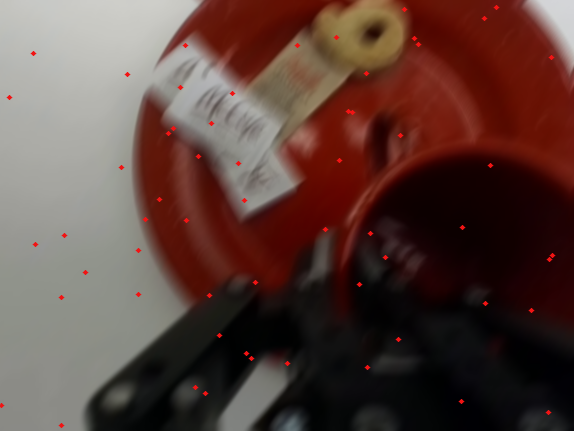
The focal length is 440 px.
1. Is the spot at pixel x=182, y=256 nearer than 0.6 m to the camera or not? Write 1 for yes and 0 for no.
1
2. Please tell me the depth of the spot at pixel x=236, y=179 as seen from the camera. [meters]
0.272 m
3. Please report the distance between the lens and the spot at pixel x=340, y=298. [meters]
0.123 m
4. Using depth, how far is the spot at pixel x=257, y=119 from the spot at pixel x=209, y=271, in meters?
0.098 m
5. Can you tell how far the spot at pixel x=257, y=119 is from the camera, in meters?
0.270 m
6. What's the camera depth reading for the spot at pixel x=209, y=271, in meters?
0.261 m
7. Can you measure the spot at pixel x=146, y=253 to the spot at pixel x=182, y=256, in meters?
0.032 m
